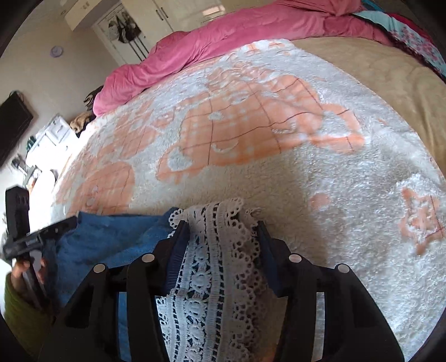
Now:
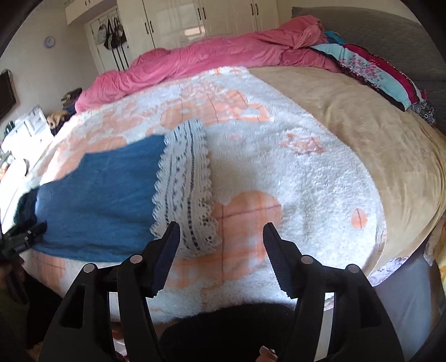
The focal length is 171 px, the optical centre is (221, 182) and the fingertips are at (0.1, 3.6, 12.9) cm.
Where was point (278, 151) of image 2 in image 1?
[397, 256]
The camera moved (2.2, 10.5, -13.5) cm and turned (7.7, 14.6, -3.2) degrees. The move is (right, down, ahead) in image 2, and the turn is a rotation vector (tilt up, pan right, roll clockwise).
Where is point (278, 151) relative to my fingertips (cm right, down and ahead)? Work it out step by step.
Match in image 1: (397, 256)
Lens distortion: too large to triangulate
Estimated depth ~ 21.5 cm
Right of the camera ~ 7.5 cm
Down from the camera ~ -4.2 cm
Offset = (right, down, depth) - fingertips = (7.5, -4.2, 21.5) - (0.1, 3.6, 12.9) = (7.4, -7.8, 8.6) cm
Would closing now pinch that exact spot? no
